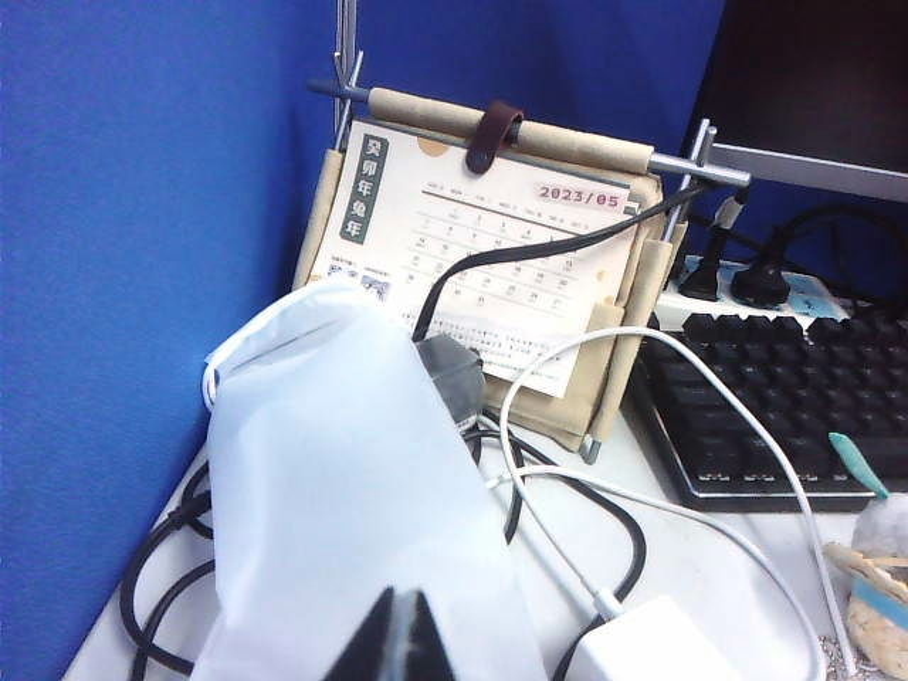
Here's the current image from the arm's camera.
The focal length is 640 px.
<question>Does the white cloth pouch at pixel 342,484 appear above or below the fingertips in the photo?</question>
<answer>above</answer>
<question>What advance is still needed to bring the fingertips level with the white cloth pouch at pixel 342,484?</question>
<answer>about 112 millimeters</answer>
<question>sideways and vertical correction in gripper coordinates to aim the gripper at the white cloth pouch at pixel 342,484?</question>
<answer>left by 36 millimeters, down by 77 millimeters</answer>
